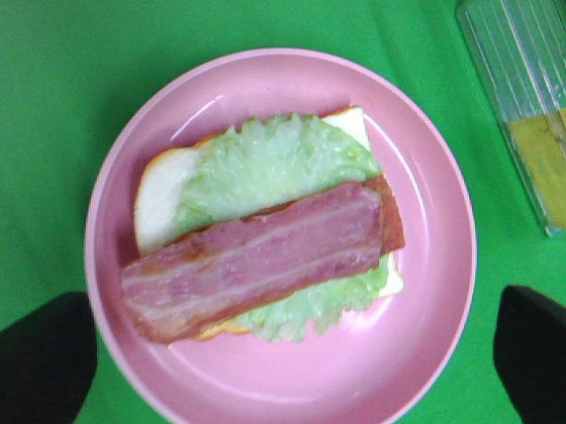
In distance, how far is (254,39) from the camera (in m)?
0.278

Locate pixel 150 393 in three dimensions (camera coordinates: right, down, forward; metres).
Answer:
(-0.058, 0.079, 0.225)

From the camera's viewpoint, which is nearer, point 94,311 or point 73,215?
point 94,311

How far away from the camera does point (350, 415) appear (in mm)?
271

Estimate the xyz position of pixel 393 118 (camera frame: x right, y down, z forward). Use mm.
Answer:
(64, -54, 284)

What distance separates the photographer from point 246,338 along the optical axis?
10.57 inches

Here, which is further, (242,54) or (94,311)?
(242,54)

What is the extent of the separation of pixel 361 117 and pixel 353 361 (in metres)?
0.138

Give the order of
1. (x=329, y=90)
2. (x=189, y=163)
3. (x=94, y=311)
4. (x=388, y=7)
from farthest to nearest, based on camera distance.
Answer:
(x=388, y=7) > (x=329, y=90) > (x=189, y=163) > (x=94, y=311)

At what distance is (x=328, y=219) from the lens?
0.253 metres

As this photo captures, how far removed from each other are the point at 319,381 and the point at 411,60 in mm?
203

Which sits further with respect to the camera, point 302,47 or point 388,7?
point 388,7

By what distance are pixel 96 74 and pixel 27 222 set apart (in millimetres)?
79

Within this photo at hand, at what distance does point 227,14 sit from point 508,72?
178 millimetres

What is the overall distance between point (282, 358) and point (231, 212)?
89 mm

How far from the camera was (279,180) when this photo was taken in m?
0.252

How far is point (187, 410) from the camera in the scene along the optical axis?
23.6 centimetres

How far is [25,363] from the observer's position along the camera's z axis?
0.308 feet

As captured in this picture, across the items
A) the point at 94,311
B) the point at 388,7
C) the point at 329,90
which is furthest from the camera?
the point at 388,7

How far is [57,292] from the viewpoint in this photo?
24.5 centimetres

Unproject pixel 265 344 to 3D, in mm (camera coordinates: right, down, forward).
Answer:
(-9, 71, 272)

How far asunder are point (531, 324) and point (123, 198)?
183 mm

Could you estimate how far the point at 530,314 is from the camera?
4.16 inches
